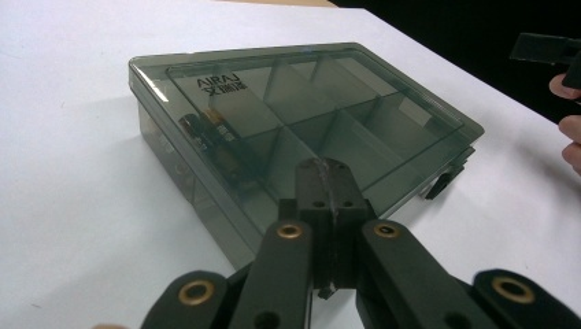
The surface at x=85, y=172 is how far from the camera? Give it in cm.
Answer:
roughly 14.6 cm
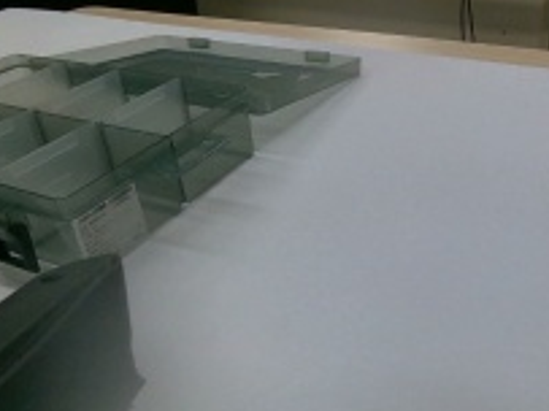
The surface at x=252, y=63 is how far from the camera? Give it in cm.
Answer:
roughly 48.1 cm
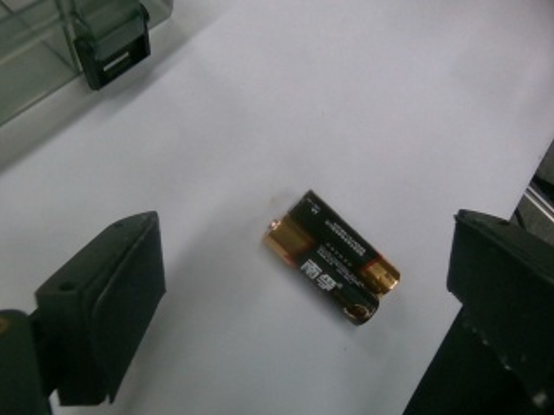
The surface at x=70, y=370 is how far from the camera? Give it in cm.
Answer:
roughly 6.3 cm
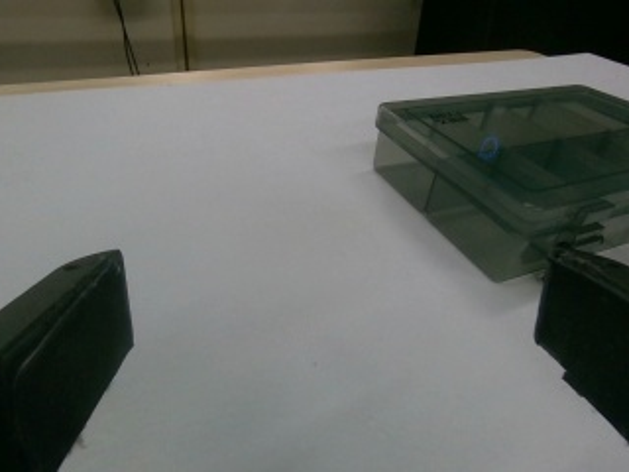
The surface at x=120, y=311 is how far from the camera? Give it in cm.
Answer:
roughly 8.5 cm
